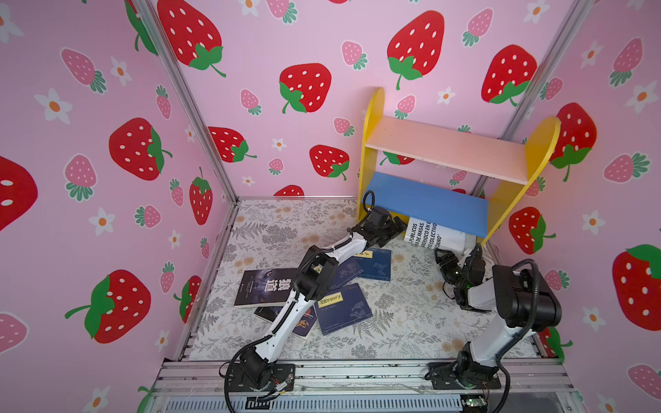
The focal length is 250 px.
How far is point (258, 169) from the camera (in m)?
1.150
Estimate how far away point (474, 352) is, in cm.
65.1
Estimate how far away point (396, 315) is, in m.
0.880
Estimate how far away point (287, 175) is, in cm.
117.9
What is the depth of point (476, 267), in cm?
75.1
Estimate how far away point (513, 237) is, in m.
0.991
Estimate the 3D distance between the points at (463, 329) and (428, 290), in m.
0.167
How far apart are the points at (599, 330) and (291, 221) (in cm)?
107.4
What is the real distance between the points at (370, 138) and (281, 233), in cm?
55.3
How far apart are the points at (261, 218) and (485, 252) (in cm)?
98.8
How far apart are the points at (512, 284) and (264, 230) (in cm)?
92.1
